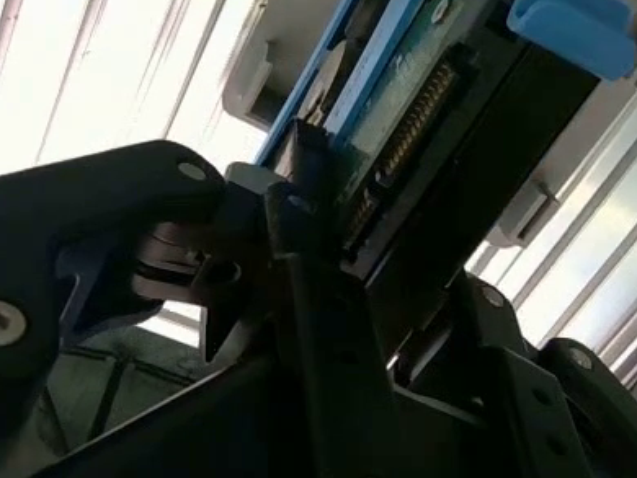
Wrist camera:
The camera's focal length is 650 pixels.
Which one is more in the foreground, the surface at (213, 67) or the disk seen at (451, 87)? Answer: The disk seen at (451, 87).
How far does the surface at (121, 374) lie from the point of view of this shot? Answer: 148.9 cm.
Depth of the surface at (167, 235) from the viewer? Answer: 10.6 cm.
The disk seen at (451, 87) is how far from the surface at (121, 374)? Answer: 150.0 cm.
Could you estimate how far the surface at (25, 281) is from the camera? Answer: 7.4 cm.
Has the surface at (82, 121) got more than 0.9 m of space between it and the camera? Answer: Nope.
